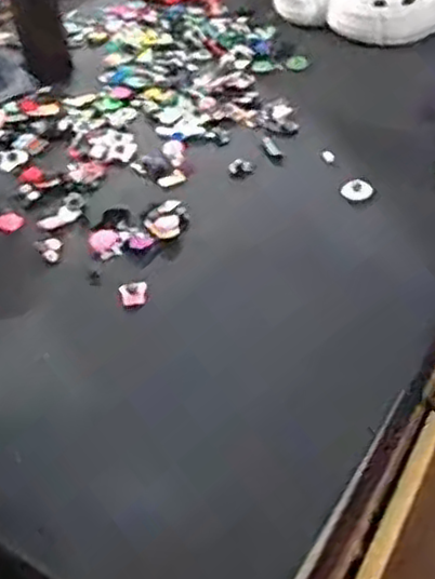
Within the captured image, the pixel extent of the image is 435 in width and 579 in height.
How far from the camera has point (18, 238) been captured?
749 mm

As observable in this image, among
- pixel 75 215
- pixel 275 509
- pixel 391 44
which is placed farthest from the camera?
pixel 391 44

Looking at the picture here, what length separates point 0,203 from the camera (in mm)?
795

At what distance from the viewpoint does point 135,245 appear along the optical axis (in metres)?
0.719

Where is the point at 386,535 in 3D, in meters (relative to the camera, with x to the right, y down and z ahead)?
(0.133, 0.193, 0.612)

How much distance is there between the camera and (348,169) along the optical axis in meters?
0.782

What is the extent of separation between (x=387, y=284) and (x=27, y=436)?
0.361m

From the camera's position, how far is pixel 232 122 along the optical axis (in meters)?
0.867

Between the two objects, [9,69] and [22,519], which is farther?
[9,69]

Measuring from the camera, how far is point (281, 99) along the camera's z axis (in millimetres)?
888

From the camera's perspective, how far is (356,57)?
3.207ft

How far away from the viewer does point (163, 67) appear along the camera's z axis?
3.214 feet

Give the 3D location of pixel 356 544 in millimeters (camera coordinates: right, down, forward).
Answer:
(107, 196, 600)

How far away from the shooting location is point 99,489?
1.807ft

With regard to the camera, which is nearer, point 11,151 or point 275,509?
point 275,509

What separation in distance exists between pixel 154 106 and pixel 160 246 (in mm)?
266

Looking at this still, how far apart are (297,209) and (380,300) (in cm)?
12.4

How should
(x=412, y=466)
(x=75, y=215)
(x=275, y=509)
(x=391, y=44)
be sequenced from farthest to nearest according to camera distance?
(x=391, y=44)
(x=75, y=215)
(x=412, y=466)
(x=275, y=509)

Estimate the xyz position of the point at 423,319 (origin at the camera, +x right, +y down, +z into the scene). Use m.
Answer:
(0.192, 0.027, 0.708)

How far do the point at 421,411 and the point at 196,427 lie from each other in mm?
215

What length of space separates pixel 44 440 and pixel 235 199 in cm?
32.5

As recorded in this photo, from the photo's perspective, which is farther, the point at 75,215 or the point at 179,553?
the point at 75,215

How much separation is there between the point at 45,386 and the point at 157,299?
0.146 m
